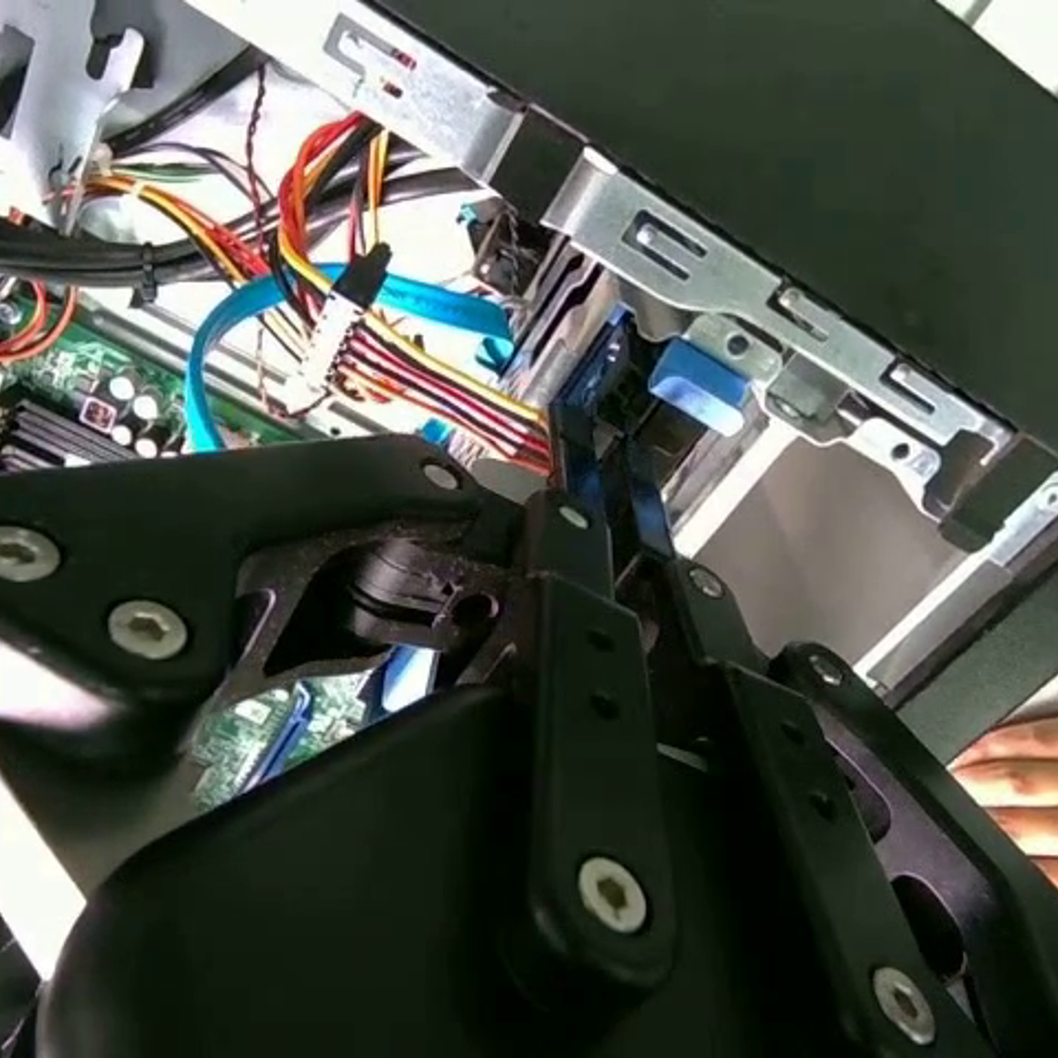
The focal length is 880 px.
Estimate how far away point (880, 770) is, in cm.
10.8
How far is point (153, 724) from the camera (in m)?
0.067
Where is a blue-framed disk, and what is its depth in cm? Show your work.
Location: (695, 380)
Edge pixels: (657, 360), (739, 409)
Size in the image = √((739 − 657)² + (409 − 360)²) = 96 px
Physical size ≈ 1.6 cm
Depth = focal length × physical size ÷ size in the image = 880 × 1.6 ÷ 96 = 14.7 cm
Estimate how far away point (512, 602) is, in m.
0.105
